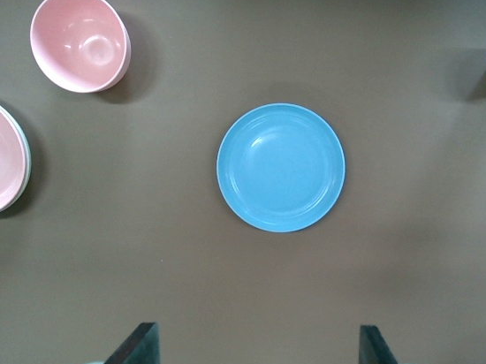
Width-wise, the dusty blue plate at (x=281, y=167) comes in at 202 mm.
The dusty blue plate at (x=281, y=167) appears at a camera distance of 548 mm.
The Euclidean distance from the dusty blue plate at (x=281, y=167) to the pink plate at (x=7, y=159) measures 444 mm.
